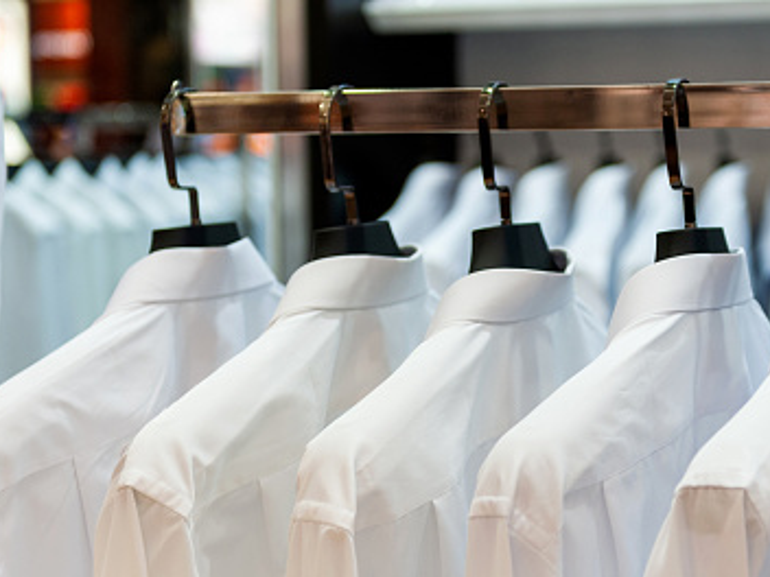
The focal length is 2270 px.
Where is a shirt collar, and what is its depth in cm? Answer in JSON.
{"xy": [193, 274], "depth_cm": 189.8}
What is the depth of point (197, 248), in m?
1.913
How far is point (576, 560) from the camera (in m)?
1.634
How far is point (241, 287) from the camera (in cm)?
195.8
